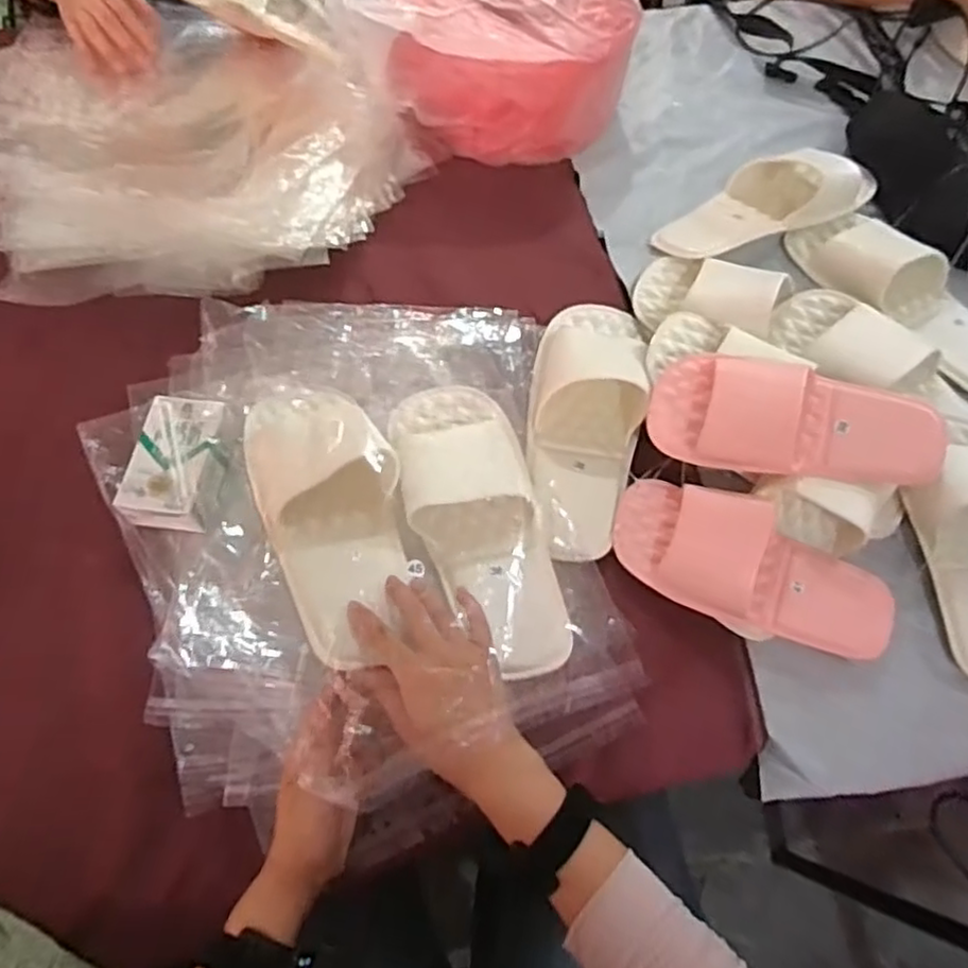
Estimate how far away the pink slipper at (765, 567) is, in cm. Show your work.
Edges: (620, 502), (891, 636)
Actual size across the line of sight ≈ 24.9 cm
Size in pixels = √((891 - 620)² + (636 - 502)²) = 302 px
Focal length ≈ 720 px
Distance = focal length × actual size / size in pixels = 720 × 24.9 / 302 = 59.4 cm
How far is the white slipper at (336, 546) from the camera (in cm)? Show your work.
Edges: (295, 390), (363, 666)
Actual size across the line of sight ≈ 22.5 cm
Size in pixels = √((363 - 295)² + (666 - 390)²) = 284 px
Distance = focal length × actual size / size in pixels = 720 × 22.5 / 284 = 57.0 cm
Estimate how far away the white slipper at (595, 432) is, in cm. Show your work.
Edges: (600, 304), (574, 562)
Actual size across the line of sight ≈ 24.0 cm
Size in pixels = √((600 - 574)² + (562 - 304)²) = 259 px
Distance = focal length × actual size / size in pixels = 720 × 24.0 / 259 = 66.7 cm
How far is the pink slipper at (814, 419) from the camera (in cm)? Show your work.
Edges: (649, 404), (946, 437)
Actual size across the line of sight ≈ 25.3 cm
Size in pixels = √((946 - 649)² + (437 - 404)²) = 299 px
Distance = focal length × actual size / size in pixels = 720 × 25.3 / 299 = 60.9 cm
